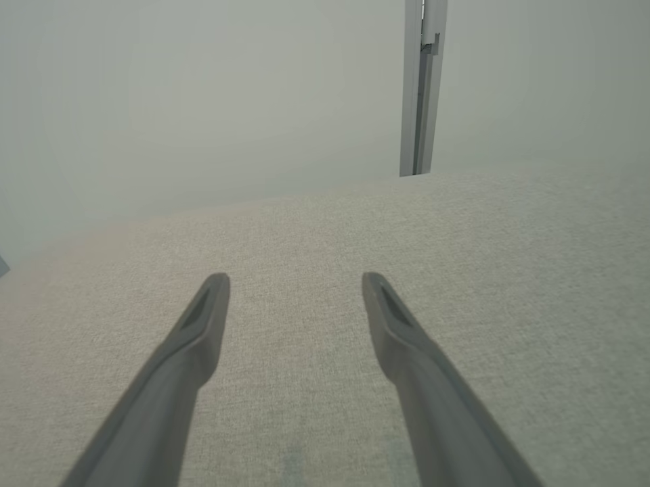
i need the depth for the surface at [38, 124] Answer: 576 mm
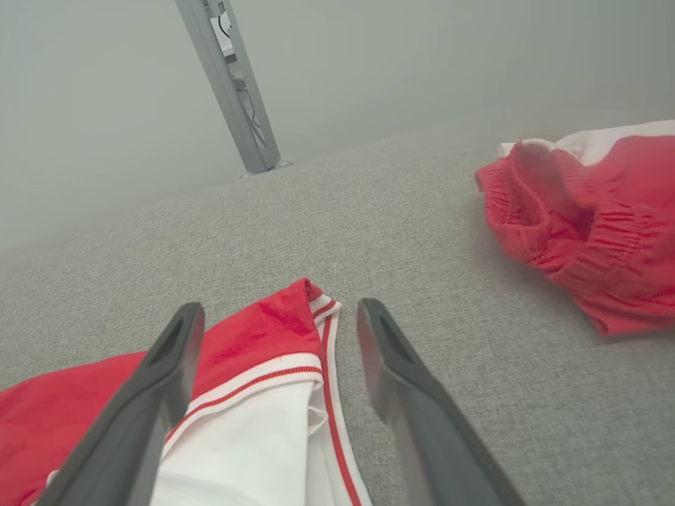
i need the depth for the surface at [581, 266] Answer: 187 mm
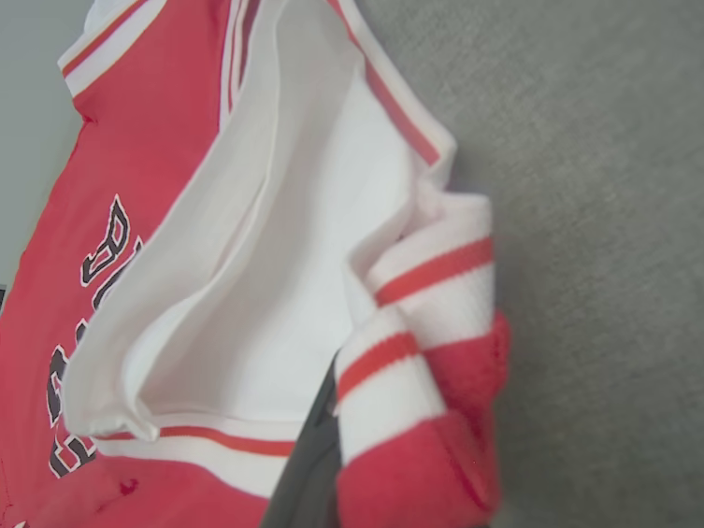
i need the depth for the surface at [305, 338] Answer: 115 mm
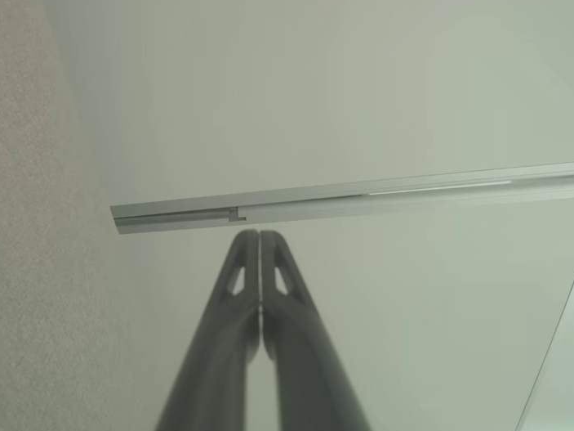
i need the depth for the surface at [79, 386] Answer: 303 mm
